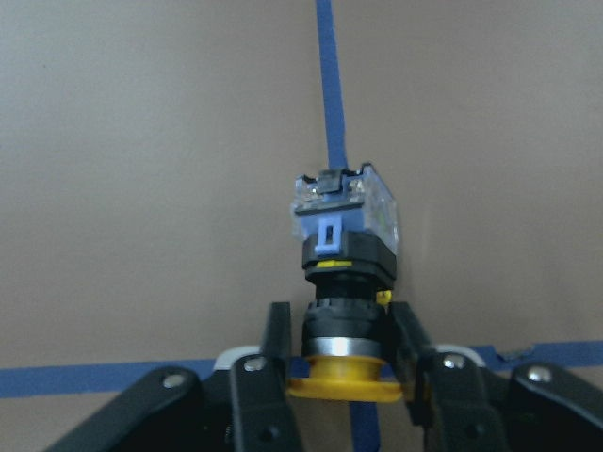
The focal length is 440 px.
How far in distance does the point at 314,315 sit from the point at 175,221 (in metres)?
0.08

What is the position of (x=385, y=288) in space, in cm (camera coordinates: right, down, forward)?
(2.7, 2.3, 15.4)

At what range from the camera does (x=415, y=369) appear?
4.63 inches

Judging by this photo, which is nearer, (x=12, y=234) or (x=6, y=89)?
(x=12, y=234)

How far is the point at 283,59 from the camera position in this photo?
23.3cm

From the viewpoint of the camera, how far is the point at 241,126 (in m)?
0.21

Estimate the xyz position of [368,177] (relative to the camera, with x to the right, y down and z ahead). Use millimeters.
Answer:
(22, -17, 162)

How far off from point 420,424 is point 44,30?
259mm

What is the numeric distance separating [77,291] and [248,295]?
2.55 inches

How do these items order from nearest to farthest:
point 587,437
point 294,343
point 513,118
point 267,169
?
point 587,437 → point 294,343 → point 267,169 → point 513,118

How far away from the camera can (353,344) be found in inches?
5.25

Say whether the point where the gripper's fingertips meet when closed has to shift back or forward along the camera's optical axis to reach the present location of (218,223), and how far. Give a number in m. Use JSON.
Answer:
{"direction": "forward", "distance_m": 0.026}

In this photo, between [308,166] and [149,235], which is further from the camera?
[308,166]

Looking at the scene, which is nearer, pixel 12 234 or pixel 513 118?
pixel 12 234

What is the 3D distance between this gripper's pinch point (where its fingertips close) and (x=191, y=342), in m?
0.06

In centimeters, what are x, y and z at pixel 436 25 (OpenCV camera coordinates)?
(7.4, -11.5, 25.4)

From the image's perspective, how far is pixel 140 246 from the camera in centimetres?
17.8

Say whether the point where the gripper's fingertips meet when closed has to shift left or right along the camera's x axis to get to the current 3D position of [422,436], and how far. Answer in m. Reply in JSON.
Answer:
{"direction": "right", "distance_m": 0.028}

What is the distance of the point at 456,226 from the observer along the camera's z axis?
192 millimetres

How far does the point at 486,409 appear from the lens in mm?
86

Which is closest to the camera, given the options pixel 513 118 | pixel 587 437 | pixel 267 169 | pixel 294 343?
pixel 587 437

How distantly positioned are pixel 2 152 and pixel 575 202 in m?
0.26

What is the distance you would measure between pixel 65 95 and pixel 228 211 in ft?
0.34

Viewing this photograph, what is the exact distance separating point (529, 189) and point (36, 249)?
214 millimetres

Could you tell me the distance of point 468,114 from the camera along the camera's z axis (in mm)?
223

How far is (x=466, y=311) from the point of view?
0.570 ft

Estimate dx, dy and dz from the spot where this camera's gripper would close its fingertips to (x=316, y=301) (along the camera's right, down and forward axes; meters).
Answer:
(-0.009, -0.013, -0.014)
